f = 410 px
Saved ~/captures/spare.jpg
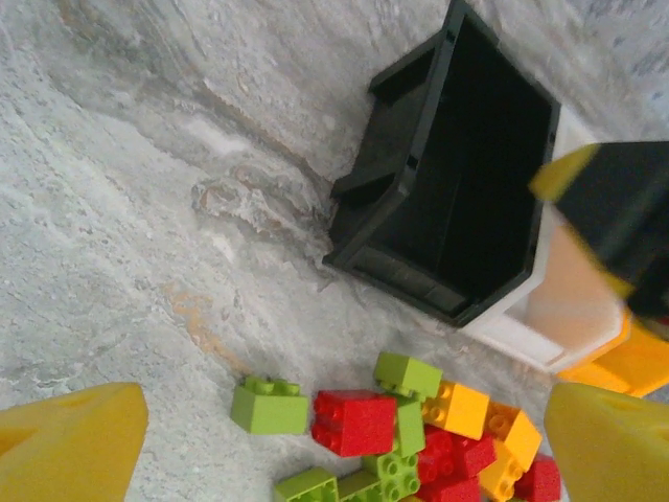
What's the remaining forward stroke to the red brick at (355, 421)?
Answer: 0.104 m
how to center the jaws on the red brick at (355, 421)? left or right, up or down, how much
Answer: 0.007 m to the right / 0.120 m down
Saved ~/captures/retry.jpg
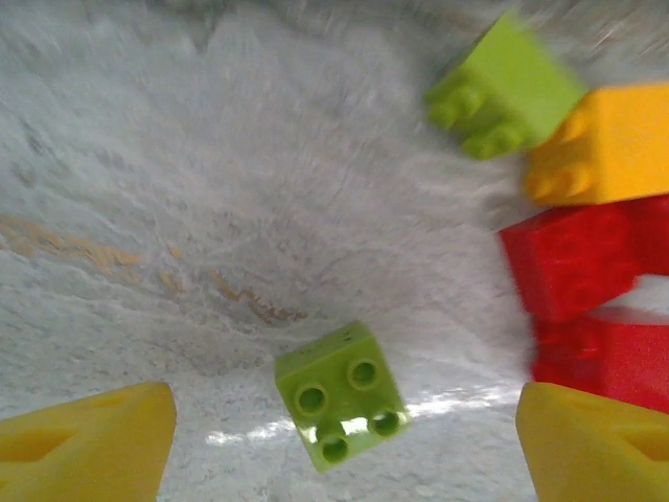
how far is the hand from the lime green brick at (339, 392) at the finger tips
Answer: 0.026 m
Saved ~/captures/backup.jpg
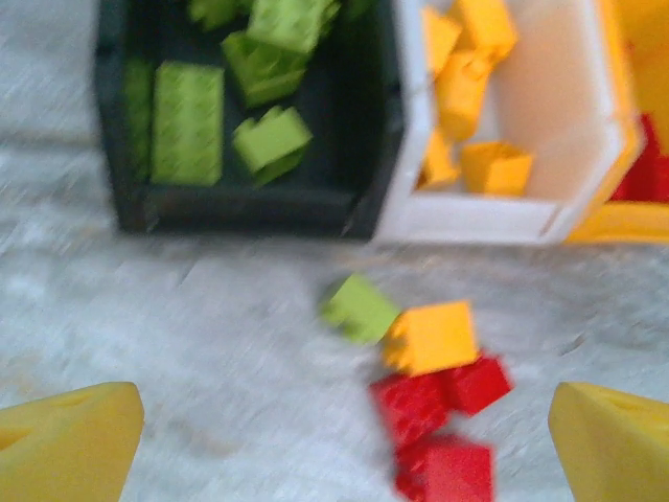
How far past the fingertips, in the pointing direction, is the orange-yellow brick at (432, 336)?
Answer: 0.102 m
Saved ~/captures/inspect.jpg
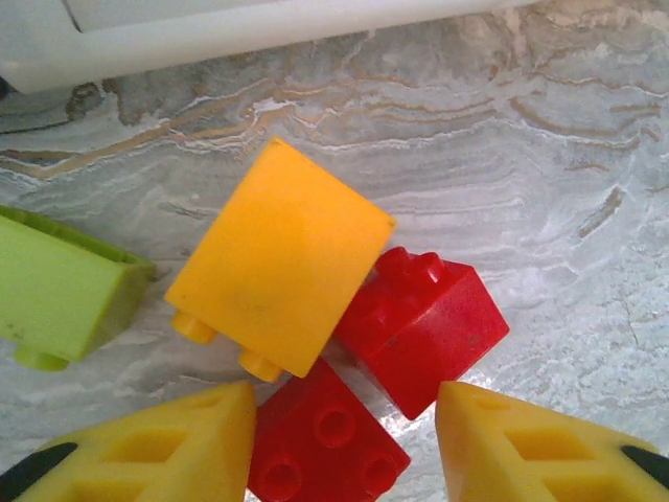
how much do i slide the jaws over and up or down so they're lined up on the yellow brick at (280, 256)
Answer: 0.013 m to the left / 0.036 m up
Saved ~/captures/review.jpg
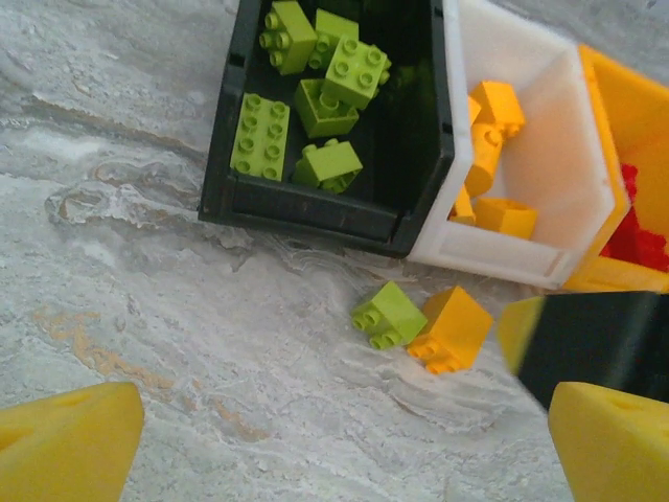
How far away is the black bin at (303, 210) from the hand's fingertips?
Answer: 0.137 m
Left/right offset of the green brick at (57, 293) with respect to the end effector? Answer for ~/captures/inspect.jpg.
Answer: 0.051 m to the left
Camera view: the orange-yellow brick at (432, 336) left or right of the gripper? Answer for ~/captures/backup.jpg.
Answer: right
